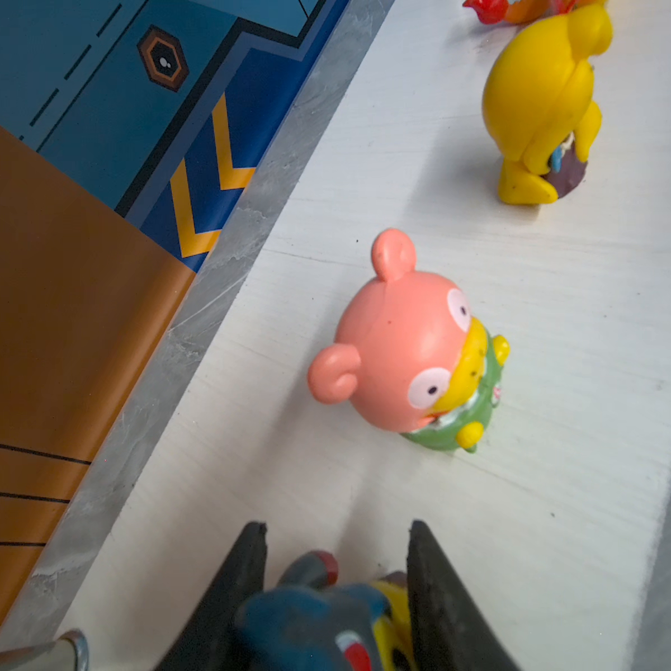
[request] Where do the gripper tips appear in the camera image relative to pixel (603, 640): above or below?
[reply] above
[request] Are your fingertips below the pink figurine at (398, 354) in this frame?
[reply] yes
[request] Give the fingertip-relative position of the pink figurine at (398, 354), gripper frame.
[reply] 0.6 inches to the right / 1.7 inches up / 0.6 inches forward
